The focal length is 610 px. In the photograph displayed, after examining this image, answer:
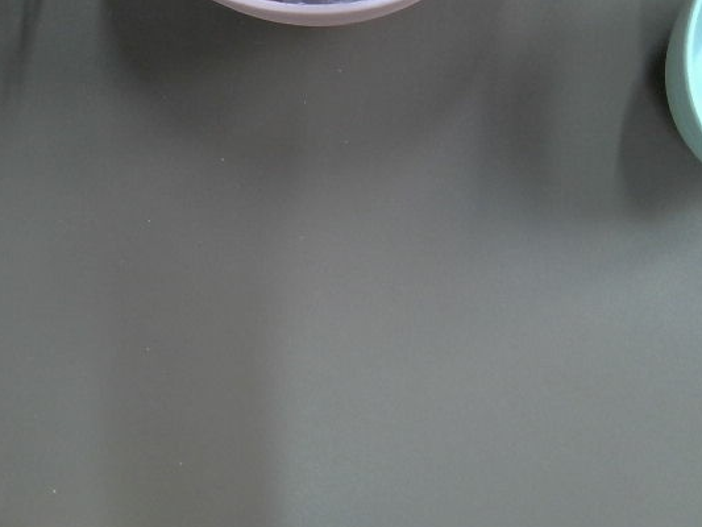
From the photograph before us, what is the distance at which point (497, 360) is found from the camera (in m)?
0.328

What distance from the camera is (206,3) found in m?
0.312

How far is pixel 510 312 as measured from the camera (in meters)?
0.326

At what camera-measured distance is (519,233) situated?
0.324m

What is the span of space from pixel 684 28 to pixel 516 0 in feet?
0.265

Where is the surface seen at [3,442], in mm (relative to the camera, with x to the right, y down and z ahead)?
(-190, 97, 324)

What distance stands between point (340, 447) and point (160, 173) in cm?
17.5

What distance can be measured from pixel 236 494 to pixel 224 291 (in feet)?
0.366

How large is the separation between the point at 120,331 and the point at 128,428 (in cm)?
5.4

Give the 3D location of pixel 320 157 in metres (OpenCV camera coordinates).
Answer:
(-0.016, -0.055, 0.319)

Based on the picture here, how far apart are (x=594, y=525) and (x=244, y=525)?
19.1cm

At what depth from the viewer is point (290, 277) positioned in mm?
322

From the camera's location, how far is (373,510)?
0.332 metres

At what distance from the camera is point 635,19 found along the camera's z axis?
31.8 centimetres

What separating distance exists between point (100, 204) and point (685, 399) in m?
0.328

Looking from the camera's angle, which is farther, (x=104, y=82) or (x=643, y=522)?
(x=643, y=522)

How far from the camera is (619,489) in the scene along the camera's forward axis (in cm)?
33.4

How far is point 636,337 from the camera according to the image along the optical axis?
0.329m

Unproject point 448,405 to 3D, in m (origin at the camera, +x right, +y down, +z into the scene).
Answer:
(0.052, 0.076, 0.329)
